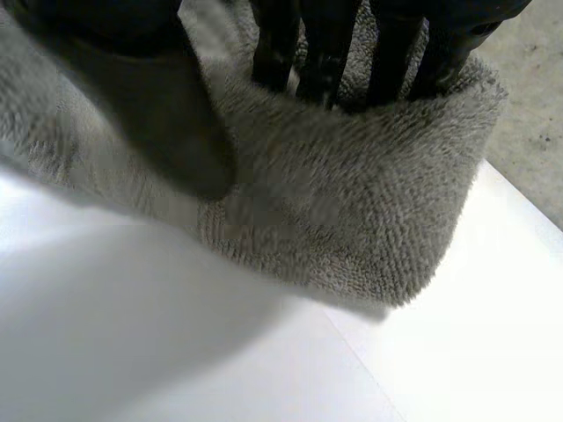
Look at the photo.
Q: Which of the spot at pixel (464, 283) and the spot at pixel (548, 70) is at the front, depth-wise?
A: spot at pixel (464, 283)
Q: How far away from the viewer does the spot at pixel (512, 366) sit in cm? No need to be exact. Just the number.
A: 33
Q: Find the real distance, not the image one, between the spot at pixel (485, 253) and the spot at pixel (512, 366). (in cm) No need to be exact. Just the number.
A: 13
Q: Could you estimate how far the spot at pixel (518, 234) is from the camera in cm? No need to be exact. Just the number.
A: 47
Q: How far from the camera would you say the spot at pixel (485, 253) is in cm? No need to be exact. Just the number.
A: 41
